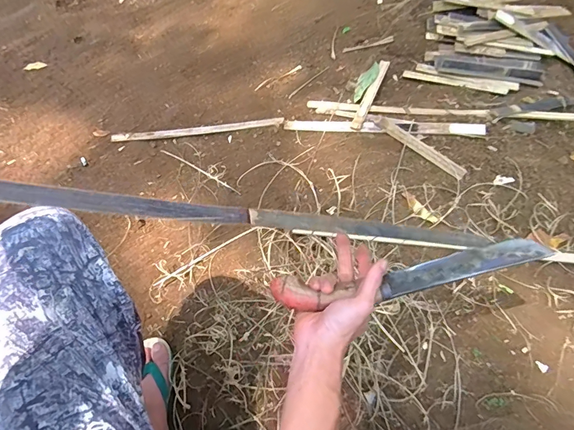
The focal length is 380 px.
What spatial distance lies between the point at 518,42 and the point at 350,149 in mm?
544

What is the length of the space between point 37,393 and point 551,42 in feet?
4.43

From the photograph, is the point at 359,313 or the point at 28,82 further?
the point at 28,82

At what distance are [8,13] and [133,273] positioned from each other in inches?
47.34

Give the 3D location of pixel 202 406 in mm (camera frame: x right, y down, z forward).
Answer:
(-159, 356, 708)

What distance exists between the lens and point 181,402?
70.9 centimetres

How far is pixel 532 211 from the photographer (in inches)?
36.47

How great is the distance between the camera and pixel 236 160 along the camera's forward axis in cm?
100.6

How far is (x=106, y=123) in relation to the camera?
1.08m

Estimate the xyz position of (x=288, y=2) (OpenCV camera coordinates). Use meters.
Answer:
(0.004, -0.736, 1.335)

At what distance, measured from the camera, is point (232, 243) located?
2.927ft

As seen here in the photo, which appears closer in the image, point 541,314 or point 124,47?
point 541,314

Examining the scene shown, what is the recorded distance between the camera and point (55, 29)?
130.3 cm

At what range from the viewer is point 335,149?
3.245ft

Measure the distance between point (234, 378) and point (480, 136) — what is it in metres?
0.80

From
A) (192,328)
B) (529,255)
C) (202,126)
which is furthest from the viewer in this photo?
(202,126)

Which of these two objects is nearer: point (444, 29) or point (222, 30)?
point (444, 29)

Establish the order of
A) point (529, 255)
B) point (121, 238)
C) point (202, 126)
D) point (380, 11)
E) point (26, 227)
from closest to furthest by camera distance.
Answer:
point (26, 227) < point (529, 255) < point (121, 238) < point (202, 126) < point (380, 11)

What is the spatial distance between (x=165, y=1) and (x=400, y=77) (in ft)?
3.03

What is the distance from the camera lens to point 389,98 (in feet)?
3.49

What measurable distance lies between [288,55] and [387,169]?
0.50 metres

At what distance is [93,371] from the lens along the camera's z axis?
43.7cm

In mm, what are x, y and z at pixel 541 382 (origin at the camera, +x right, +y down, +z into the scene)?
(487, 322, 768)
